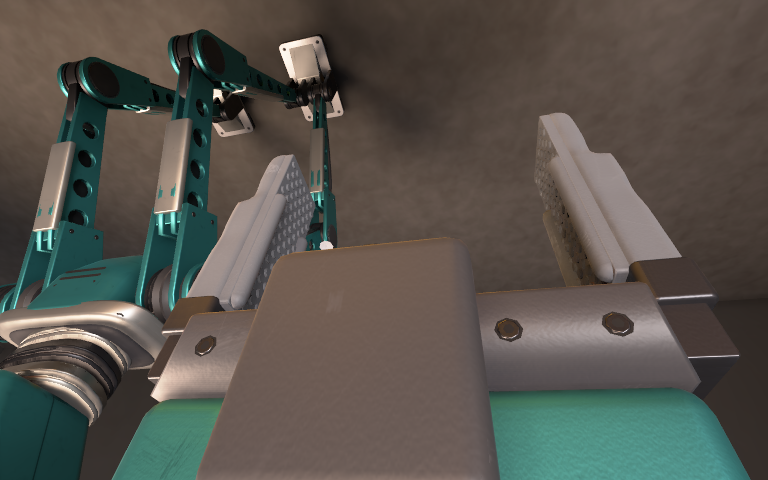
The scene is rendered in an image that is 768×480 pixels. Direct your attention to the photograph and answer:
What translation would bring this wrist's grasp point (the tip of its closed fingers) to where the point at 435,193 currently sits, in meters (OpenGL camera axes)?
(0.158, 0.124, -1.090)

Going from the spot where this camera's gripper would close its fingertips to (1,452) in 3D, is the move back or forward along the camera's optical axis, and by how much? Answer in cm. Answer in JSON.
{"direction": "forward", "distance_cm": 14.3}

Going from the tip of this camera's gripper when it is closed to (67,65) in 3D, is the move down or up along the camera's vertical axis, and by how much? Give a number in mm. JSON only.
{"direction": "up", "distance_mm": 250}

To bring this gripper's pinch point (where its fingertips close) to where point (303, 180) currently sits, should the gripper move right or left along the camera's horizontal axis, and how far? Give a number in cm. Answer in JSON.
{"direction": "left", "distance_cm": 4.7}

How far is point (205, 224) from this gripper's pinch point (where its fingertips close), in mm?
450

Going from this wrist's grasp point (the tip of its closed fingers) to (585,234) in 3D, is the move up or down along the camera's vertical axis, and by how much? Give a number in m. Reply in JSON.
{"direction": "down", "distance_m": 0.029}

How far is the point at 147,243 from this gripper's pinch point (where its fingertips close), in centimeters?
46.1

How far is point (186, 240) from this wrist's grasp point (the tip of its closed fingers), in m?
0.42

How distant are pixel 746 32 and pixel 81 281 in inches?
54.53

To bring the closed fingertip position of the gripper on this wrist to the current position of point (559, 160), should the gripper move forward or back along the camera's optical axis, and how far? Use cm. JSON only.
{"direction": "back", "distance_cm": 4.0}

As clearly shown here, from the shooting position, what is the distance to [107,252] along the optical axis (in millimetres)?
1567

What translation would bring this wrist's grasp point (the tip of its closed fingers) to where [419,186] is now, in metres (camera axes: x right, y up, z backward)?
(0.104, 0.145, -1.075)

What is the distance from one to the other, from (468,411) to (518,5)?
3.410 feet

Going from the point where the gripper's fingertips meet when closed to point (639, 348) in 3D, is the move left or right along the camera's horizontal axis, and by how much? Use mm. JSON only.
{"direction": "right", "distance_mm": 28}

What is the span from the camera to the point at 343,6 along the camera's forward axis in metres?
0.89

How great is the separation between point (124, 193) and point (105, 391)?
3.751 ft

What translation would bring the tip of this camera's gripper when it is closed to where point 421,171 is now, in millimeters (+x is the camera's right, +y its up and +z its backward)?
(106, 186, -1035)

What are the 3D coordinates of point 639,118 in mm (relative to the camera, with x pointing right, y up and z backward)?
(698, 332, -1025)

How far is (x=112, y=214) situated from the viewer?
141.2cm

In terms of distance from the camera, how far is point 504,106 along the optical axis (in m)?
1.03
